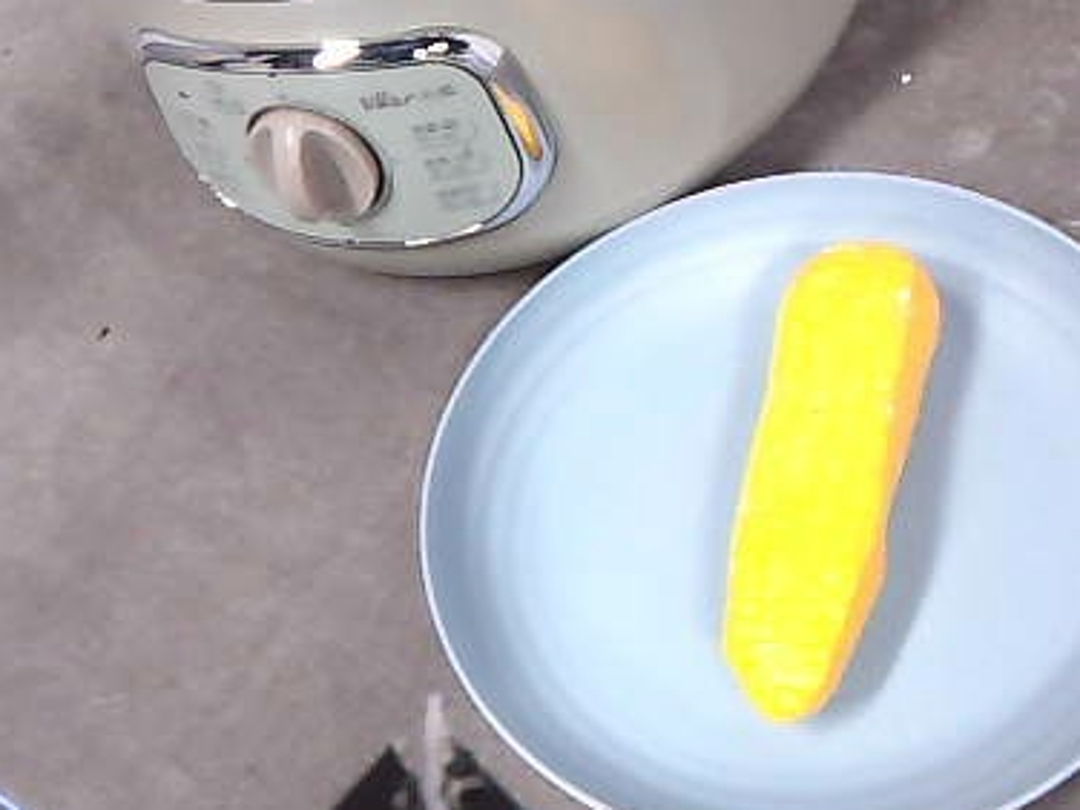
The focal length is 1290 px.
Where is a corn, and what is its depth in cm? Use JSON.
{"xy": [860, 311], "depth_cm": 33.6}
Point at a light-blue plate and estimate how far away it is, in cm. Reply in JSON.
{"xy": [1052, 527], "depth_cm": 33.2}
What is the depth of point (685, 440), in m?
0.38
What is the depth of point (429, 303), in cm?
43.7
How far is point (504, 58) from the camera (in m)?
0.33
